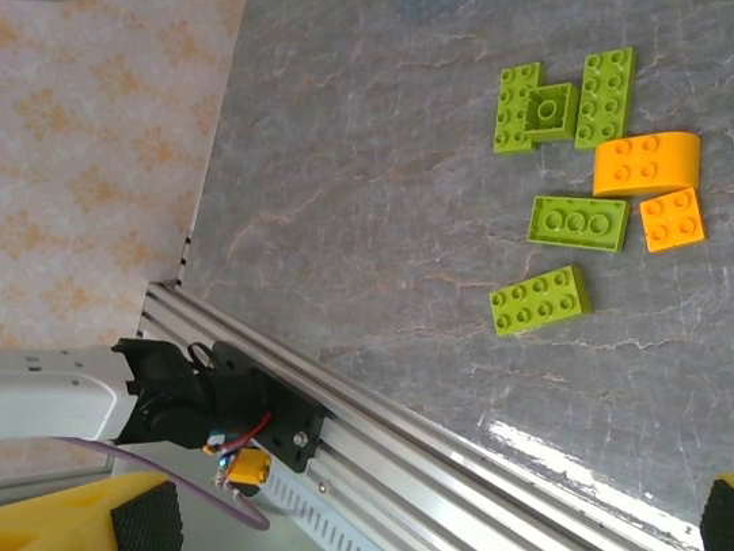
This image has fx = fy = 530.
In terms of the image's left and right, which way does the lime-green brick seen at x=518, y=80 go to reach the orange brick seen at x=645, y=164?
right
The lime green brick seen at x=551, y=297 stays where it is. Does the orange brick seen at x=645, y=164 need to move up or down in the image to get there?
down
Is the lime green brick seen at x=551, y=297 narrow enough to be grasped by fingers that can open only to 2 centimetres? Answer yes or no.
no
Is the orange brick seen at x=645, y=164 under 1 centimetre wide? Answer yes or no.
no
Which way in the image, up or down, should the robot move the lime green brick seen at x=551, y=297 to put it at the lime-green brick seen at x=518, y=80?
up
